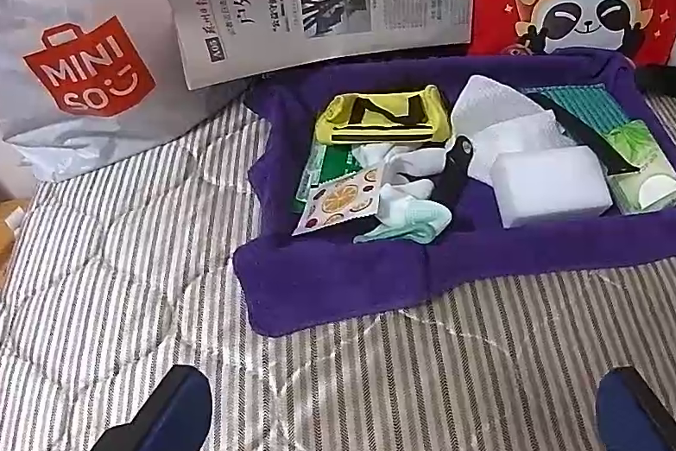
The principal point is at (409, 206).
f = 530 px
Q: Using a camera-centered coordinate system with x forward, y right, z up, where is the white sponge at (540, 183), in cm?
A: (36.9, 9.6, 3.1)
